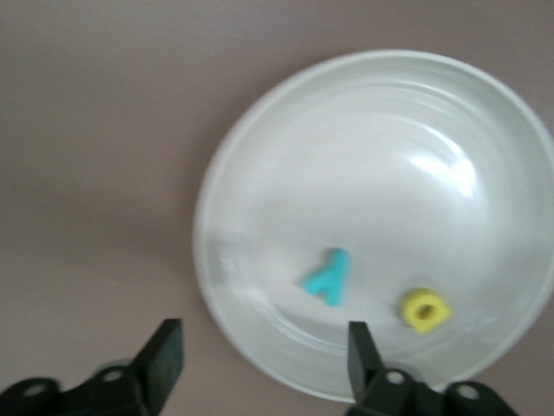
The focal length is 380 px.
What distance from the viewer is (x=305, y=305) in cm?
22.8

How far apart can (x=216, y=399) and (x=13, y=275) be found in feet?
0.490

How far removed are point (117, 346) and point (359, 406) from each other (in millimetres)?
199

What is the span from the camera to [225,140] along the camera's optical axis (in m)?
0.209

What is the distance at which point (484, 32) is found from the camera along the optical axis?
0.193 metres

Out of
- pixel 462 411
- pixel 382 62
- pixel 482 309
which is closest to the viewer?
pixel 462 411

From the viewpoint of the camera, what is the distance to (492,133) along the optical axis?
0.194 m

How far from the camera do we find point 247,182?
7.93 inches

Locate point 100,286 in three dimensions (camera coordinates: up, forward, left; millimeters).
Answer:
(-48, 234, 108)

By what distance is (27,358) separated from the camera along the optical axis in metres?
0.247

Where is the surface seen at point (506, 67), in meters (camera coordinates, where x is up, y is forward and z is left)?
(0.077, 0.198, -0.126)

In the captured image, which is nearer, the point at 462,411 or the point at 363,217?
the point at 462,411

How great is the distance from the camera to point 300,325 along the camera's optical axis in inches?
9.06

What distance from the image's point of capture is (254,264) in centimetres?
21.9

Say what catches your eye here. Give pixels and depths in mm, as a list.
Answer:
- beige plate (387, 133): 201 mm

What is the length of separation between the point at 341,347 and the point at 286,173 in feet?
0.378

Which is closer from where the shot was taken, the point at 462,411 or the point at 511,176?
the point at 462,411

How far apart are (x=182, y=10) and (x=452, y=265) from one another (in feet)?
0.685
